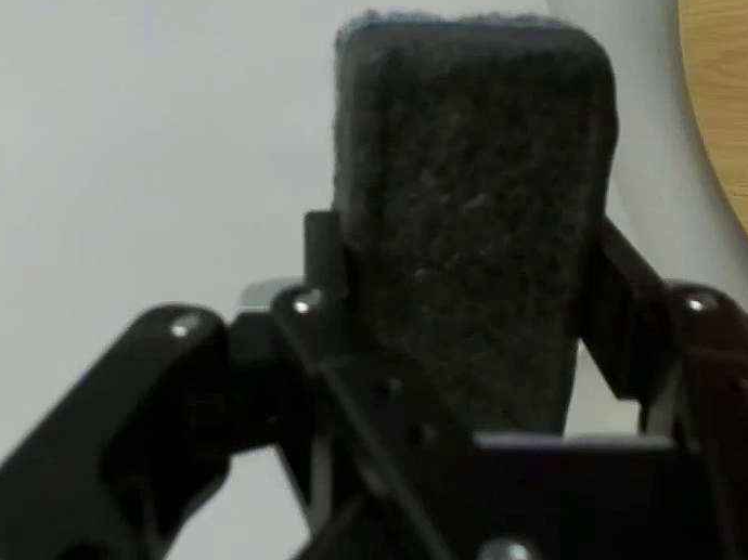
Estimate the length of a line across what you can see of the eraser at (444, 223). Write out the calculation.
Actual size ≈ 4.8 cm
Edges: (339, 222), (599, 225)
Apparent size = √((599 - 339)² + (225 - 222)²) = 260 px
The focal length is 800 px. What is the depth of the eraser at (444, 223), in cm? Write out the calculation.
Distance = focal length · actual size / apparent size = 800 · 4.8 / 260 = 14.8 cm
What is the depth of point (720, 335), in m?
0.115
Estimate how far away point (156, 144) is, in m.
0.420
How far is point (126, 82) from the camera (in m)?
0.415
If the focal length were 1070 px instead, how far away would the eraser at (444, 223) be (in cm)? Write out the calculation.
Distance = focal length · actual size / apparent size = 1070 · 4.8 / 260 = 19.8 cm
